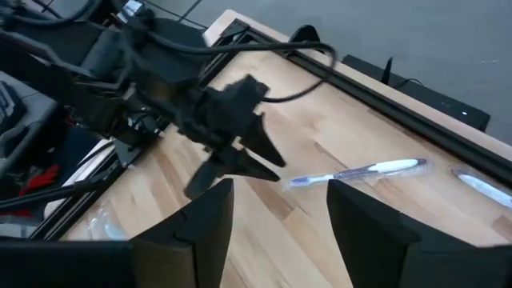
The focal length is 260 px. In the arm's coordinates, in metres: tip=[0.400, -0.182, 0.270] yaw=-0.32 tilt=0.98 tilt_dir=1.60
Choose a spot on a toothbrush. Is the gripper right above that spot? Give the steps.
Toothbrush: at (390, 167)
Spot straight below the gripper: (365, 261)
Offset right in the image ≈ 0.056 m
Offset up in the image ≈ 0.115 m
Image right, in the arm's axes = (cos(yaw), sin(yaw)) = (cos(-0.32), sin(-0.32)) = (0.949, -0.315)
Image up, in the arm's axes = (-sin(yaw), cos(yaw)) = (0.315, 0.949)
Move = offset right · image right + offset up · image up = 0.056 · (0.949, -0.315) + 0.115 · (0.315, 0.949) = (0.089, 0.091) m
Goal = tip + move = (0.400, -0.182) + (0.089, 0.091) = (0.489, -0.091) m
Length of the move = √(0.089² + 0.091²) = 0.127 m
Lined up (within 0.02 m)? 0.127 ≥ 0.02, so no
